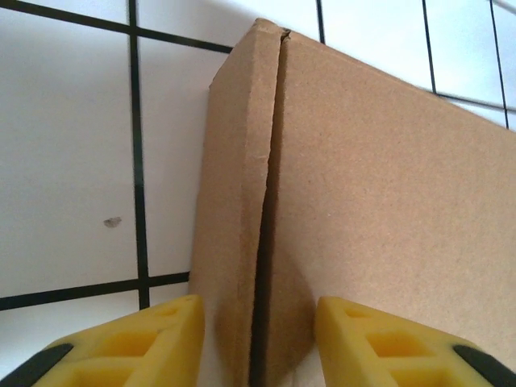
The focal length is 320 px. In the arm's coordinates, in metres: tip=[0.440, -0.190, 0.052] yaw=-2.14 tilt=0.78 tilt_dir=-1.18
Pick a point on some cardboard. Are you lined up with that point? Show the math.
Cardboard: pixel (389, 199)
Where the gripper would land, going straight down: (261, 311)
Offset right in the image ≈ 0.046 m
Offset up in the image ≈ 0.035 m
Image right, in the arm's axes = (cos(yaw), sin(yaw)) = (cos(-2.14), sin(-2.14)) = (-0.539, -0.842)
Image up, in the arm's axes = (-sin(yaw), cos(yaw)) = (0.842, -0.539)
Move = offset right · image right + offset up · image up = 0.046 · (-0.539, -0.842) + 0.035 · (0.842, -0.539) = (0.005, -0.058) m
New position = tip + move = (0.440, -0.190) + (0.005, -0.058) = (0.445, -0.248) m
Distance to move = √(0.005² + (-0.058)²) = 0.058 m
Lined up (within 0.02 m)? 0.058 ≥ 0.02, so no
